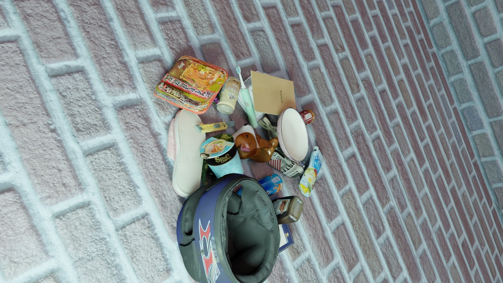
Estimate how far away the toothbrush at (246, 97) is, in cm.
120.4
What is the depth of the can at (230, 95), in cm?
118.6
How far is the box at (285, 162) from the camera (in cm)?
129.8
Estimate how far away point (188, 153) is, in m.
1.007
